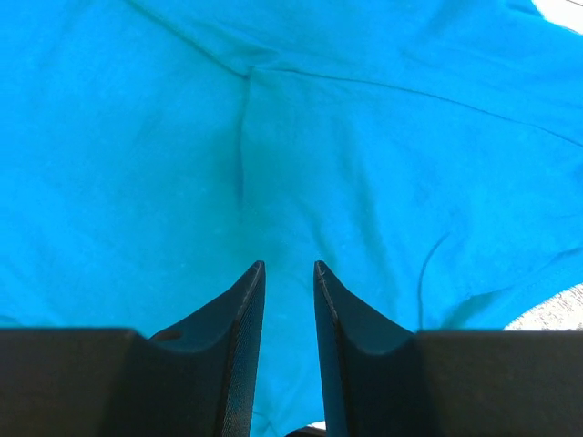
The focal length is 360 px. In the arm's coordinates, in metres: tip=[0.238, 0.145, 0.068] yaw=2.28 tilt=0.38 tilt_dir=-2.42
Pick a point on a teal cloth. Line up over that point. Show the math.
Teal cloth: pixel (393, 141)
Where the gripper would land: (290, 210)
Gap right in the image ≈ 0.052 m
Gap up in the image ≈ 0.039 m
Image right, in the arm's axes = (cos(yaw), sin(yaw)) = (cos(2.28), sin(2.28)) = (-0.651, 0.759)
Image up, in the arm's axes = (-sin(yaw), cos(yaw)) = (-0.759, -0.651)
Move = gap right · image right + gap up · image up = 0.052 · (-0.651, 0.759) + 0.039 · (-0.759, -0.651) = (-0.063, 0.014) m
New position = tip + move = (0.238, 0.145) + (-0.063, 0.014) = (0.175, 0.159) m
Distance to move = √((-0.063)² + 0.014²) = 0.065 m
Lined up before moving (within 0.02 m)? 0.065 ≥ 0.02, so no
